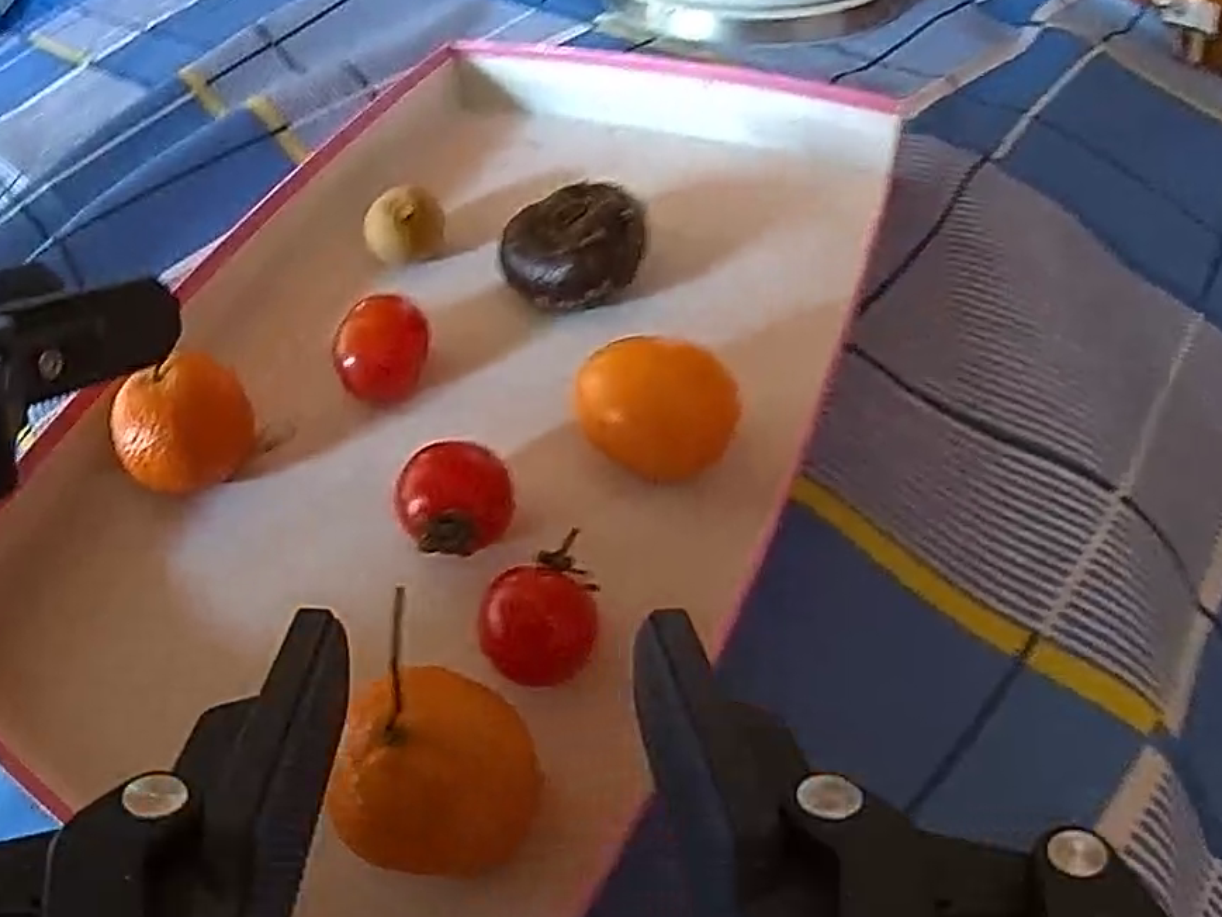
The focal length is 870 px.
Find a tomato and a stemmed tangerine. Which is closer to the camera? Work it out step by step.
Tomato: at (537, 625), depth ≈ 17.0 cm
Stemmed tangerine: at (435, 770), depth ≈ 14.1 cm
Depths: 14.1 < 17.0
Answer: stemmed tangerine
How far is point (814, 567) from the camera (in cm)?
19.0
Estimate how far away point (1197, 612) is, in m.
0.158
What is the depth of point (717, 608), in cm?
18.5
